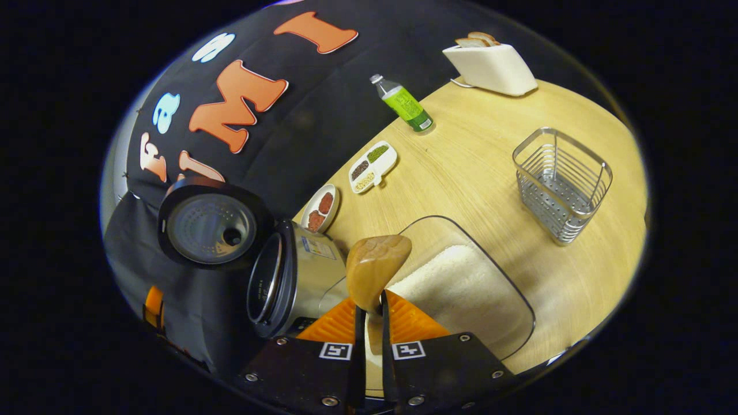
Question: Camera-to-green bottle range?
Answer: 12.8 in

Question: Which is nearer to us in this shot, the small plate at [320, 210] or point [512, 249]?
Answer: Point [512, 249]

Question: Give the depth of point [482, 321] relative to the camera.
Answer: 5.5 in

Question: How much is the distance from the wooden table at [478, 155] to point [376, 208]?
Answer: 9.6 in

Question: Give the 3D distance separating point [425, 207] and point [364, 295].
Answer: 9.2 in

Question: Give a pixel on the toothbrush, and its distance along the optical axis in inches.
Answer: No toothbrush in view

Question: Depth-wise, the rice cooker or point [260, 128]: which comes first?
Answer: The rice cooker

